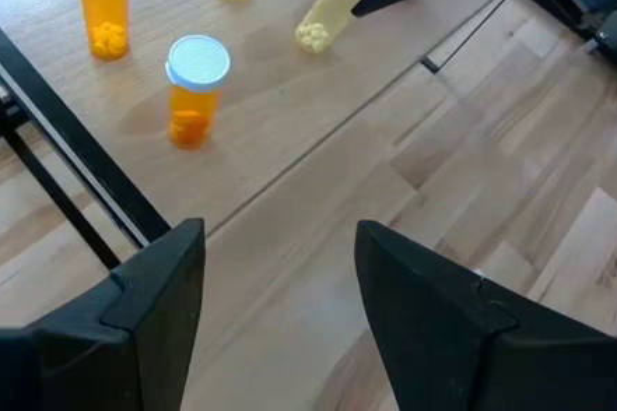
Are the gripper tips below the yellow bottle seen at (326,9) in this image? yes
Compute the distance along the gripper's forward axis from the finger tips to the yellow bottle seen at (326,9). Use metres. 0.180
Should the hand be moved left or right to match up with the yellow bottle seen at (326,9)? right
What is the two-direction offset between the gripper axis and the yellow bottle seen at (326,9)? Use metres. right by 0.035, up by 0.050
